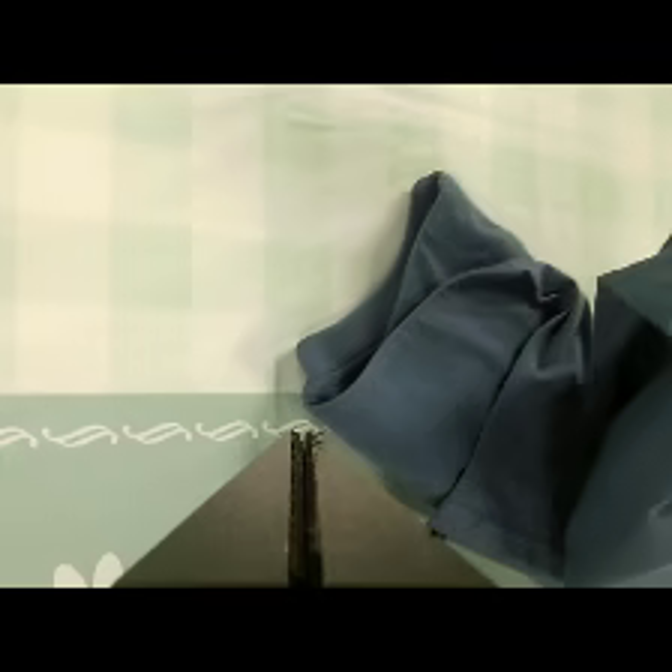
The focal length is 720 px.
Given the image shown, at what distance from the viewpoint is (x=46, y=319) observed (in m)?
0.314

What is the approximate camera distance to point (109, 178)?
0.333 m

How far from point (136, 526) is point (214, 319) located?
0.103m

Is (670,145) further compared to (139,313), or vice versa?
(670,145)

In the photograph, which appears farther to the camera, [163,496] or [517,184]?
[517,184]

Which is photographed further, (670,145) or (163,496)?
(670,145)

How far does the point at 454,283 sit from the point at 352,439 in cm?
11.1

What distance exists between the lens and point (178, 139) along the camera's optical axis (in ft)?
1.149

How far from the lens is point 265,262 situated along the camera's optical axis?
36.7cm

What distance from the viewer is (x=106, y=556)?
1.042ft

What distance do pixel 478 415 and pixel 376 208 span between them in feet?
0.434

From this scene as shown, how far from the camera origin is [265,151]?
0.372m

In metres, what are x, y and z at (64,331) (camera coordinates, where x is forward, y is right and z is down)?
(0.317, -0.109, -0.007)

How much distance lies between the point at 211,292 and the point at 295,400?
7.0 centimetres

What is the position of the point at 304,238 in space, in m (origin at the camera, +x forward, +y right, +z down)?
(0.379, -0.005, -0.057)

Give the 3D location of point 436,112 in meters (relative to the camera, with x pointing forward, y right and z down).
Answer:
(0.430, 0.073, -0.140)

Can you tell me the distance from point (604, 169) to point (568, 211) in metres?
0.050

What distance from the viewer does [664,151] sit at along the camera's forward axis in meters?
0.529

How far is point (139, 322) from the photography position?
0.333 metres

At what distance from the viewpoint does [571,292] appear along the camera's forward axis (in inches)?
17.64

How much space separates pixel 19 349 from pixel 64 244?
0.166ft
